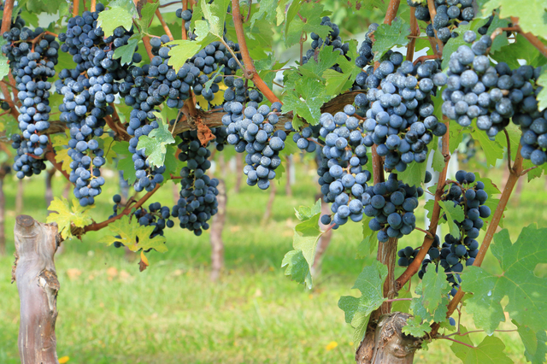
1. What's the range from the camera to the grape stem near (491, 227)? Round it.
I'd estimate 97 cm.
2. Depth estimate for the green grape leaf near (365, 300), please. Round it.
Depth: 101 cm.
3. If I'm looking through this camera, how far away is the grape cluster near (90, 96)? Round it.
Close to 119 cm.
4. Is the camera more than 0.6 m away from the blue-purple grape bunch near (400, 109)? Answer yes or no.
Yes.
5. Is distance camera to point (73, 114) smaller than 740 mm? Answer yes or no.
No.
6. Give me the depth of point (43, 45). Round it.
Around 124 cm.
